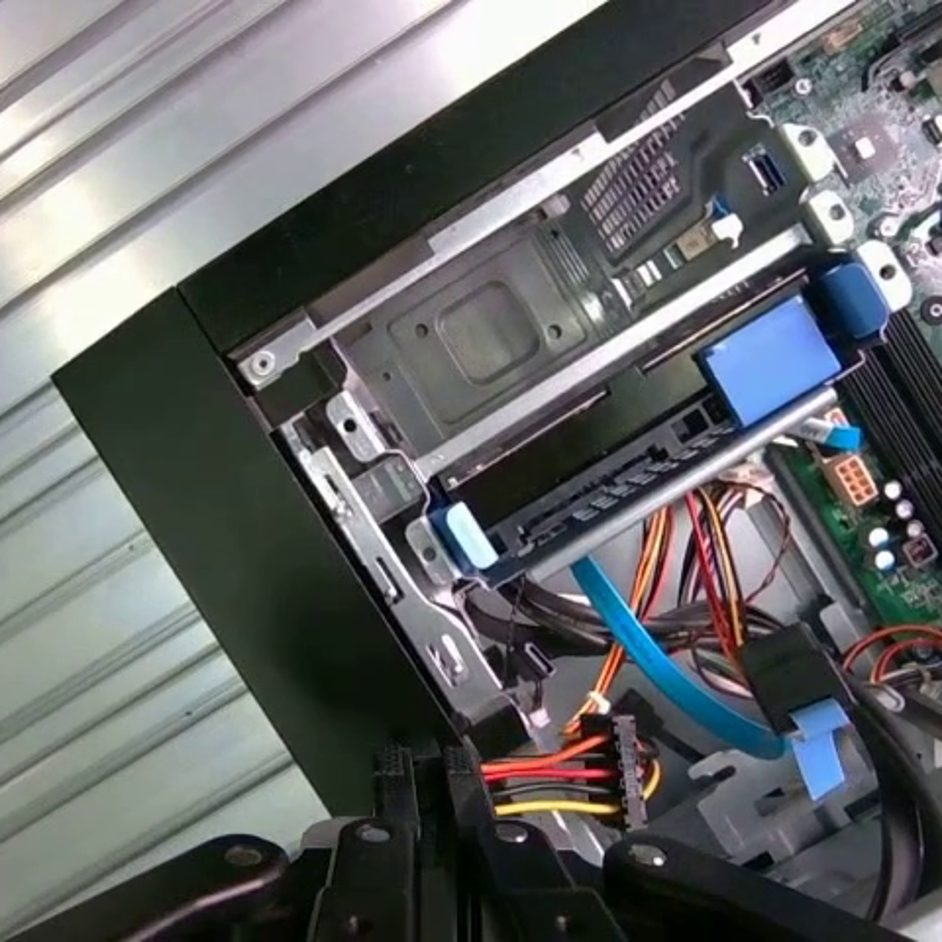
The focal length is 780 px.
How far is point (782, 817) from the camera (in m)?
0.285
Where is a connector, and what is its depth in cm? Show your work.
Location: (848, 475)
Opposite edges: (840, 459), (863, 505)
Apparent size = √((863 - 840)² + (505 - 459)²) = 51 px
Real size ≈ 2.1 cm
Distance = focal length × real size / apparent size = 780 × 2.1 / 51 = 32.1 cm
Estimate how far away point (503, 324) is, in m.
0.335
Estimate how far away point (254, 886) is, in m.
0.096
